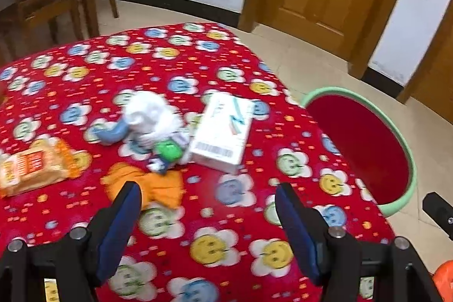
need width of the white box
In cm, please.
Just about 5.0 cm.
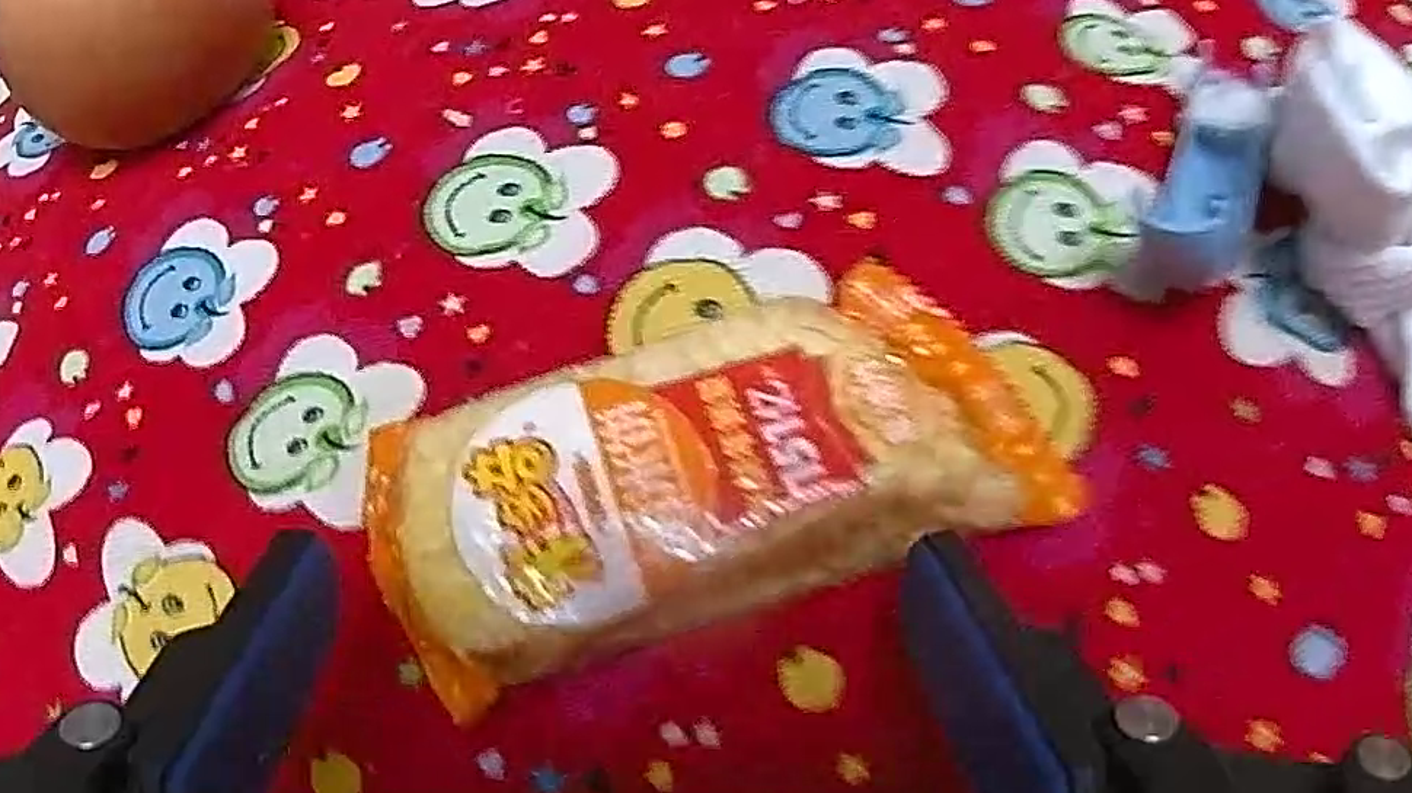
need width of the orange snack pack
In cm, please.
Just about 4.1 cm.
